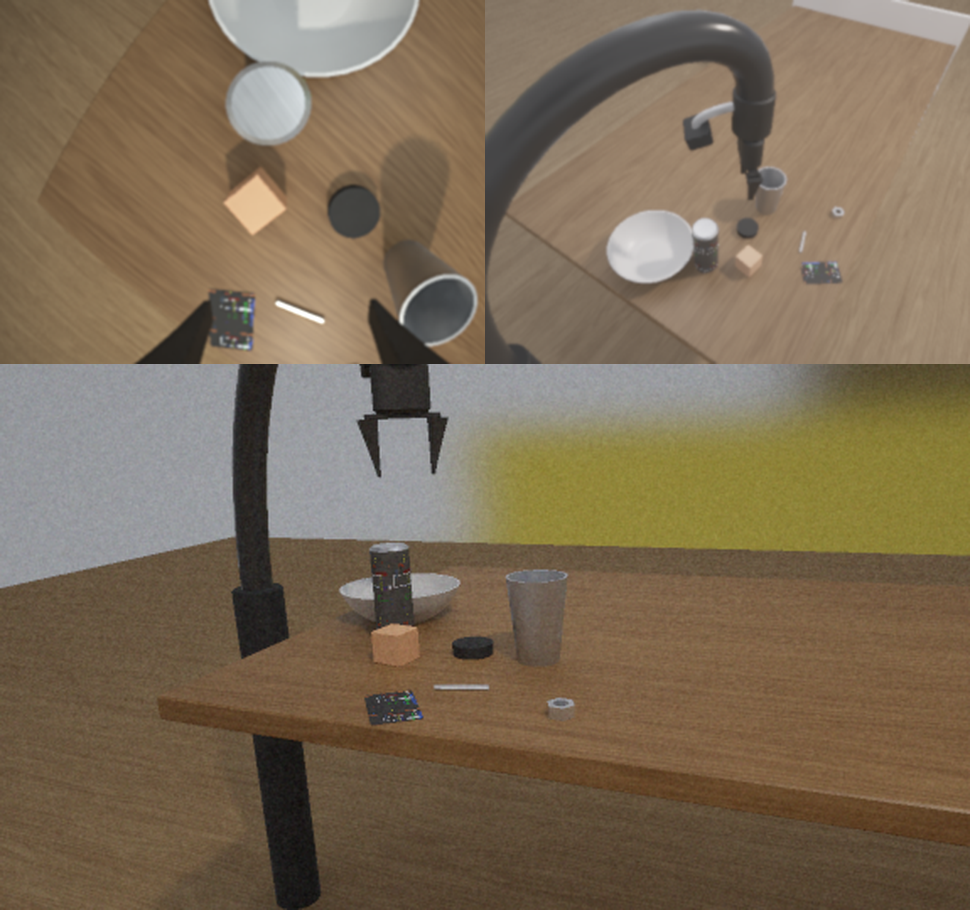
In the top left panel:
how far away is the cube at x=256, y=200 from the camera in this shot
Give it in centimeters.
About 32.3cm from the camera.

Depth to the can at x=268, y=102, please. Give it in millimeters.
Looks like 212mm.

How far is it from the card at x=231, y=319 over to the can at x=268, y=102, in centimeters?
Roughly 28.4cm.

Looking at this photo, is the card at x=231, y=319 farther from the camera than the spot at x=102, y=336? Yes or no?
no

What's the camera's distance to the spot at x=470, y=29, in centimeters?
It's roughly 29.5cm from the lens.

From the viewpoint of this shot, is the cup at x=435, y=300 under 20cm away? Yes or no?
no

